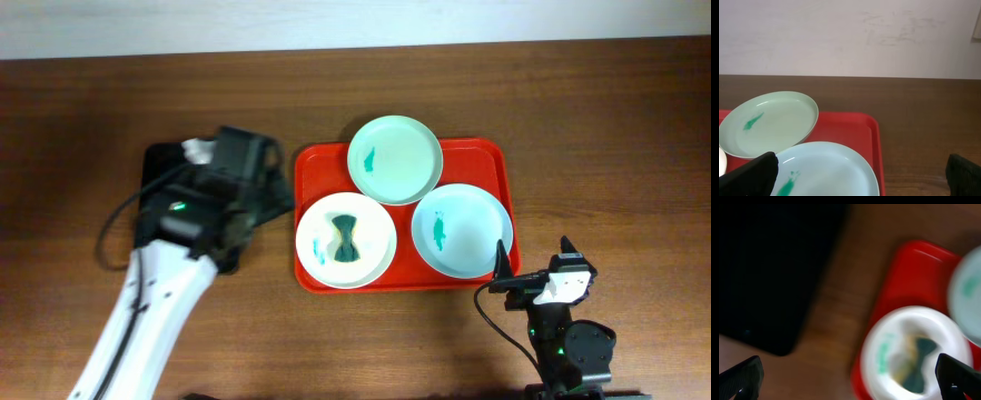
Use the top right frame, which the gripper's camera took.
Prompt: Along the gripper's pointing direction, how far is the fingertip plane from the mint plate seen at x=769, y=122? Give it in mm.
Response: 249

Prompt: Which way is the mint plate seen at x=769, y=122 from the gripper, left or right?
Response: left

